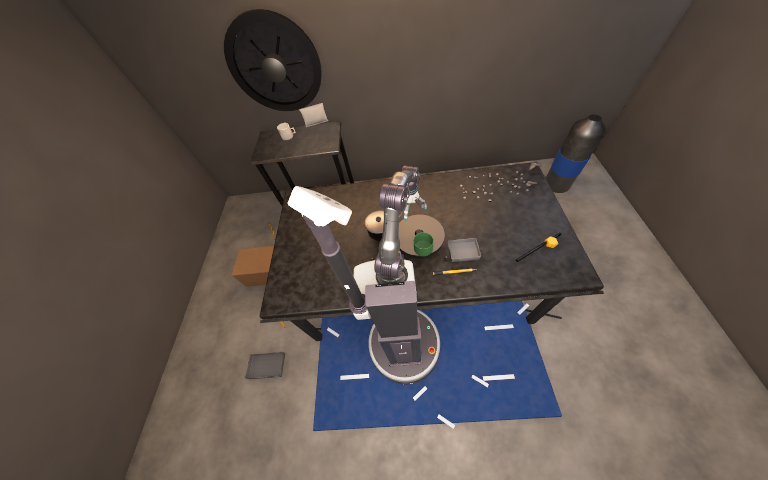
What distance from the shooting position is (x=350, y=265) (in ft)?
5.502

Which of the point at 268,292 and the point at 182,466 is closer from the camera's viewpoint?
the point at 268,292

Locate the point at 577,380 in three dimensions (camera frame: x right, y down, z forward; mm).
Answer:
(1367, 992, 1926)

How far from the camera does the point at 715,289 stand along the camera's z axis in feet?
6.629

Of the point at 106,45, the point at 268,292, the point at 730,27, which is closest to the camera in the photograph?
the point at 268,292

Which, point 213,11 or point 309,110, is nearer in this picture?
point 213,11

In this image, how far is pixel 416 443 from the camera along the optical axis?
1.830 m

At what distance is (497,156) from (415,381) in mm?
2498

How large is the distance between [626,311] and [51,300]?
390.9 centimetres

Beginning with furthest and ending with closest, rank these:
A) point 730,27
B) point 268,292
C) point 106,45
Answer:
1. point 106,45
2. point 730,27
3. point 268,292

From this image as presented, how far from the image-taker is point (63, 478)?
1.582 metres

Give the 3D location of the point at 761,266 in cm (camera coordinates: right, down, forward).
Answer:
(241.9, 17.0, 174.7)

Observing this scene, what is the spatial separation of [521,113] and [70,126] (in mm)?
3542

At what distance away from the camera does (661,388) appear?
6.062ft

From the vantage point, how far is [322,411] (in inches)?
77.83

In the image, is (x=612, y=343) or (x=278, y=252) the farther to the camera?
(x=612, y=343)

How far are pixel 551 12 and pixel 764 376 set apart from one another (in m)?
2.866

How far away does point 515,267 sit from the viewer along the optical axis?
5.085 feet

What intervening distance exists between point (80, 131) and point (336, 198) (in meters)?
1.771

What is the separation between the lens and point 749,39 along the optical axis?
1693 millimetres

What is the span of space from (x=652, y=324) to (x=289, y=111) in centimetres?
346.9

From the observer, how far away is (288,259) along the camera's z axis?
1753mm

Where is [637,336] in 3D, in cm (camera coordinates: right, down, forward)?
(189.3, 72.1, 203.6)
